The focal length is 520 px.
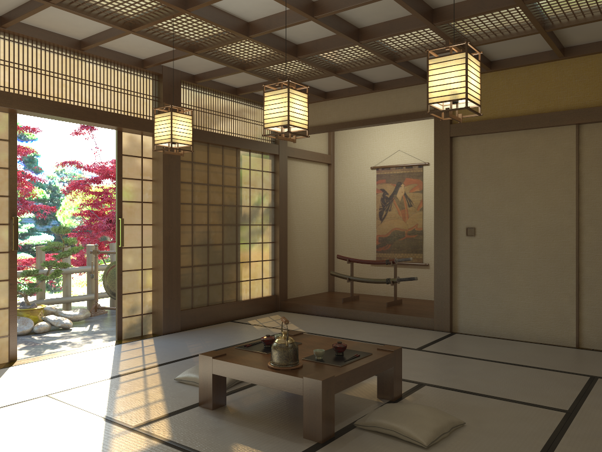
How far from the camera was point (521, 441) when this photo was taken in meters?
2.92

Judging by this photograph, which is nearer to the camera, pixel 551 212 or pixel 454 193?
pixel 551 212

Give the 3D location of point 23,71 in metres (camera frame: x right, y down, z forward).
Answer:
(-2.49, -1.38, 4.67)

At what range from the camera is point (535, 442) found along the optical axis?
2902 millimetres

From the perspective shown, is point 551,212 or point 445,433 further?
point 551,212

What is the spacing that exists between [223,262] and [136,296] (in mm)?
1264

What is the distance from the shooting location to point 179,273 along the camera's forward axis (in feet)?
19.6

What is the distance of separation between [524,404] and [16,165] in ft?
15.1

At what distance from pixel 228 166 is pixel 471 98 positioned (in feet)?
14.5

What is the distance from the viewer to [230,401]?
11.8 ft

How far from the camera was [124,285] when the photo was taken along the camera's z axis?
5637mm

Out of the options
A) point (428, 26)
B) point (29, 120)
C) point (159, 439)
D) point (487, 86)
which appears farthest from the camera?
point (29, 120)

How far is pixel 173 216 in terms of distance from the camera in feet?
19.4

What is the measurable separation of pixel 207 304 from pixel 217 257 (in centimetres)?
60

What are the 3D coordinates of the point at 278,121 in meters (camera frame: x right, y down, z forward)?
(-0.14, -0.69, 3.43)

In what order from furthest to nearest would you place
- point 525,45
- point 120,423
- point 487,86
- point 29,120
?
point 29,120 > point 487,86 > point 525,45 > point 120,423

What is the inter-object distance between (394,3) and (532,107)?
2126 millimetres

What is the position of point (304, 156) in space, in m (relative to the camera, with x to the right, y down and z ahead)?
(0.06, -1.05, 7.92)

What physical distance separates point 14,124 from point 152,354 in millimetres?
2439

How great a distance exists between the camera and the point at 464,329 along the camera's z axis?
590cm

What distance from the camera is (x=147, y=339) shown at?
553cm

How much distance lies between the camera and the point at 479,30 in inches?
188

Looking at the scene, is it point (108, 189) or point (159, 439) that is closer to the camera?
point (159, 439)
